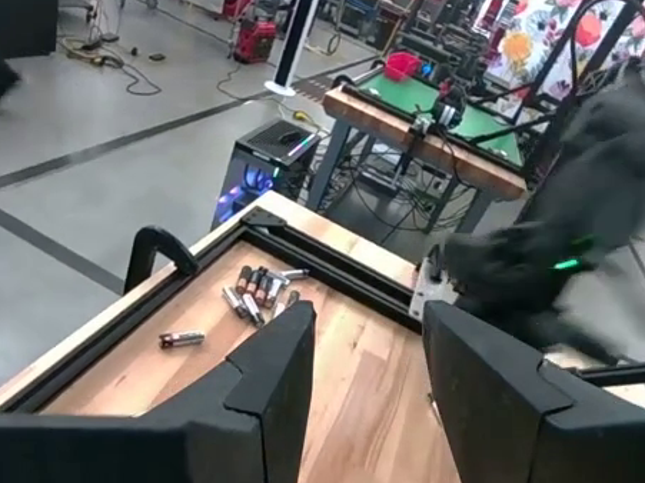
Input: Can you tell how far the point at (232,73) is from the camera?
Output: 166.2 in
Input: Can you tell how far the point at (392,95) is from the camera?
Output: 76.0 in
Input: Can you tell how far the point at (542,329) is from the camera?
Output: 13.7 in
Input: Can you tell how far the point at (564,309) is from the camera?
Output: 13.8 in
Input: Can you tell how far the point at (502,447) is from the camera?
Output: 2.7 in
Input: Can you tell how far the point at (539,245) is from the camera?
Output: 14.3 in
